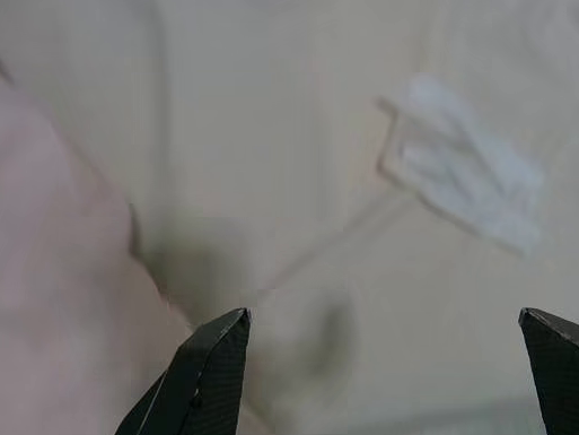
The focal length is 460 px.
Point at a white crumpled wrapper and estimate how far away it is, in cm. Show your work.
Position in the image: (466, 181)
Endpoints: (380, 103), (540, 231)
Span in pixels = sqrt((540 - 380)**2 + (231 - 103)**2) = 205 px
Physical span ~ 12.7 cm
Distance = focal length * physical span / span in pixels = 460 * 12.7 / 205 = 28.5 cm
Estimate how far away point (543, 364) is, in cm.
10.0
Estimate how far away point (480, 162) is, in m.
0.28
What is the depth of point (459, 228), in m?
0.28
